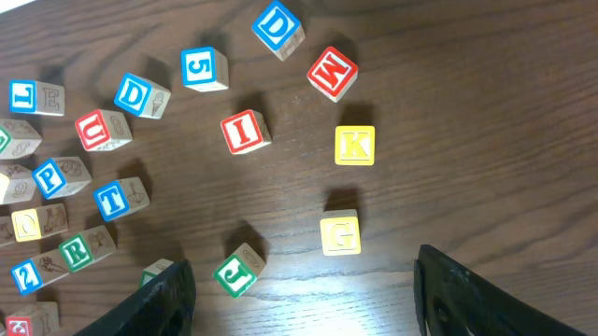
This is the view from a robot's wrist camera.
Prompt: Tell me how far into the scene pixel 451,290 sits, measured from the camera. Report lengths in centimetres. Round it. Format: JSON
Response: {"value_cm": 7}

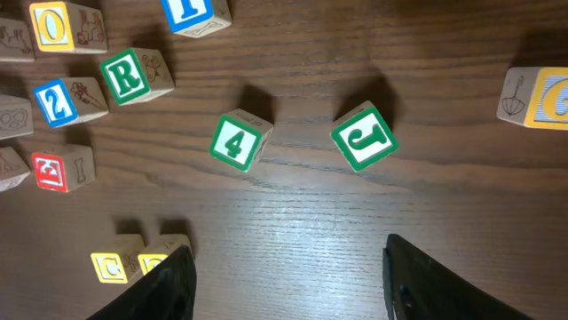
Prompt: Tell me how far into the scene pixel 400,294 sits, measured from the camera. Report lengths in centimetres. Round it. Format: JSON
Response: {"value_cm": 8}

